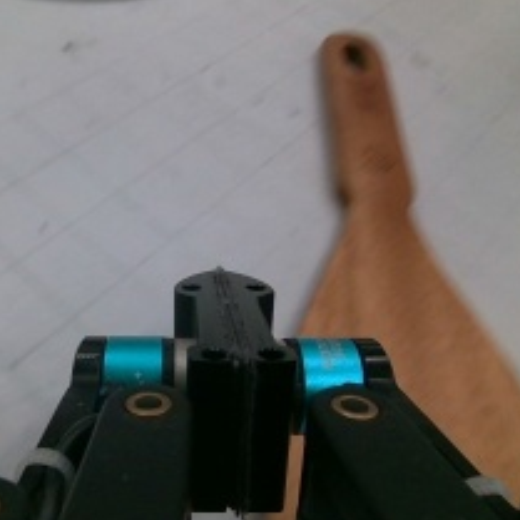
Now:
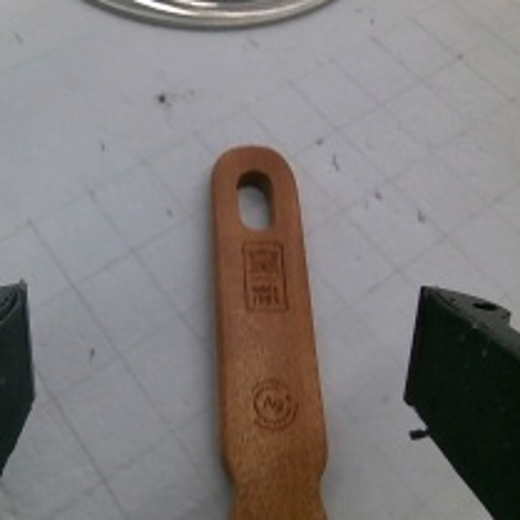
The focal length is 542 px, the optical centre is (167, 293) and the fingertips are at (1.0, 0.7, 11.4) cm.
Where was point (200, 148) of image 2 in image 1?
[107, 79]
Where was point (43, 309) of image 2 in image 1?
out of view
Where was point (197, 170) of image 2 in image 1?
[108, 93]
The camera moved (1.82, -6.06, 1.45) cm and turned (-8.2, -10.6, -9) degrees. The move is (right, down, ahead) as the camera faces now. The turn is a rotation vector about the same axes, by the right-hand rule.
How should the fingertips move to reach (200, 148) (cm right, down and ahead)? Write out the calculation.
Same point in image 1: (107, 79)
Lens distortion: small
Without the rotation = (107, 79) rotated by (8.2, 10.6, 9) degrees = (250, -17)
Parallax in y = -17 - 148 = -165 px
Pixels from centre = -17 - 293 = -310 px
Depth = (focal length * move down - pixels from centre * move ahead) / parallax = (542 * (-6.06) - (-310) * 1.45) / (-165) = (-3284.52 - (-449.5)) / (-165) = -2835.02 / (-165) = 17.2 cm
Right of the camera = (x - centre x) * depth / focal length = (200 - 167) * 17.2 / 542 = 1.0 cm
Down from the camera = (y - centre y) * depth / focal length = (148 - 293) * 17.2 / 542 = -4.6 cm
From the fingertips = (right, down, depth) - fingertips = (1.0, -4.6, 17.2) - (1.0, 0.7, 11.4) = (0.0, -5.3, 5.8) cm
Is that point where the fingertips would close? no
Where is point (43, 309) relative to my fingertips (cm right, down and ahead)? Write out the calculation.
Same point in image 1: out of view, so can't triangulate
Depth ~ 14.6 cm
Right of the camera = (x - centre x) * depth / focal length = (43 - 167) * 14.6 / 542 = -3.3 cm
Down from the camera = (y - centre y) * depth / focal length = (309 - 293) * 14.6 / 542 = 0.4 cm
From the fingertips = (right, down, depth) - fingertips = (-3.3, 0.4, 14.6) - (1.0, 0.7, 11.4) = (-4.3, -0.3, 3.2) cm
Is that point where the fingertips would close? no
